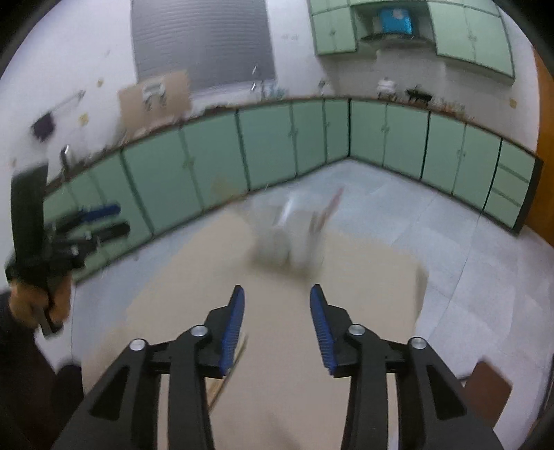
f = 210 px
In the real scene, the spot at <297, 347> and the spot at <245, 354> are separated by 85 mm, point to point.
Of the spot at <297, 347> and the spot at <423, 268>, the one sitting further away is the spot at <423, 268>.
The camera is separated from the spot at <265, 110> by 1477 mm.
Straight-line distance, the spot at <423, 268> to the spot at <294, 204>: 377 mm.
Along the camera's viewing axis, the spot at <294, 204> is 411 mm out.
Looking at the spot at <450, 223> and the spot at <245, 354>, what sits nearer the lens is the spot at <245, 354>.
